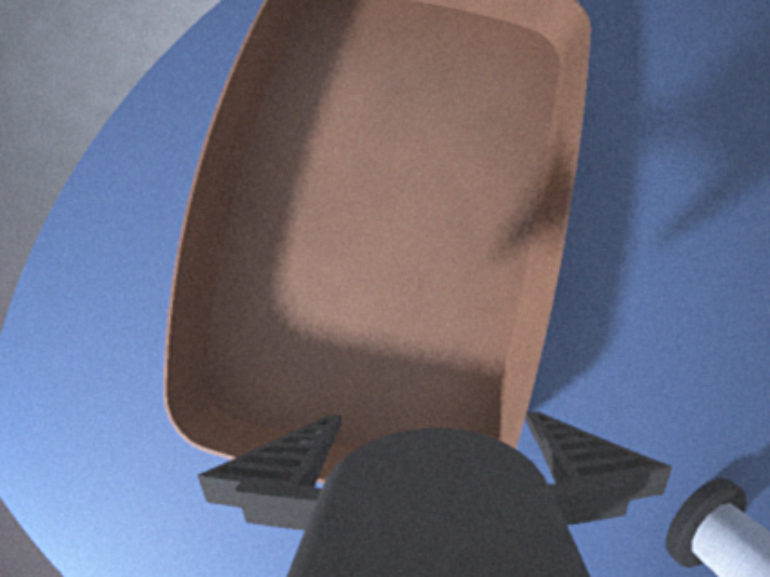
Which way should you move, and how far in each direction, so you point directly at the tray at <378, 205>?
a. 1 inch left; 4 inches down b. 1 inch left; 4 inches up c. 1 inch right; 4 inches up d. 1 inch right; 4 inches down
b
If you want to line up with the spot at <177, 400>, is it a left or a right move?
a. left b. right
a
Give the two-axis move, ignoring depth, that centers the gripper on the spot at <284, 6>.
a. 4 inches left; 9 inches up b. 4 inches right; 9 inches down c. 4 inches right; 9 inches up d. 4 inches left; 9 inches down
a
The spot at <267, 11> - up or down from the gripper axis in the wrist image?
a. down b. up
b
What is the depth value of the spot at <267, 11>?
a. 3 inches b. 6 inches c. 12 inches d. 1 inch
b
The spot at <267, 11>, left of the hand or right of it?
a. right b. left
b
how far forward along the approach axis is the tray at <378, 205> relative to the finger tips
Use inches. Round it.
3 inches.
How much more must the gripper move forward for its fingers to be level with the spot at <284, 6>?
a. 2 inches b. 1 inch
a
